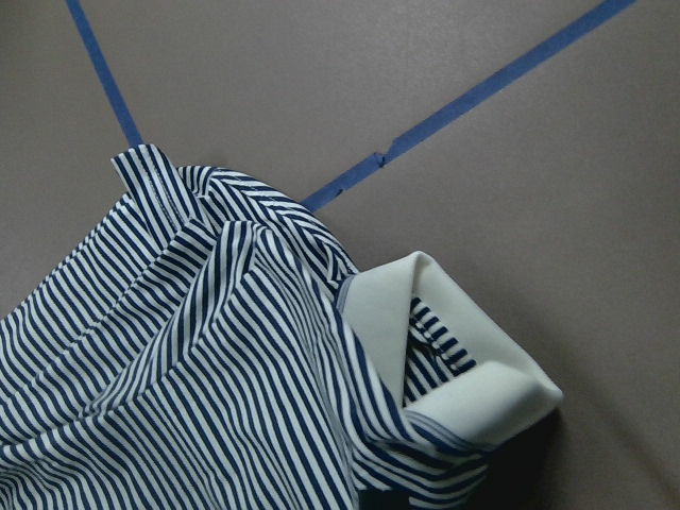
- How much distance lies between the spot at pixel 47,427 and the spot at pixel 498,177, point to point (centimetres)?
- Best guess: 28.6 cm.
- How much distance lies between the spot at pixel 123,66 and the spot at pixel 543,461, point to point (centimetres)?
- Best guess: 34.9 cm.
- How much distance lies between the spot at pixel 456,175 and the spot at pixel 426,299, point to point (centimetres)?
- Best guess: 6.9 cm.
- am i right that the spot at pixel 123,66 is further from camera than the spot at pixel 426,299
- Yes.
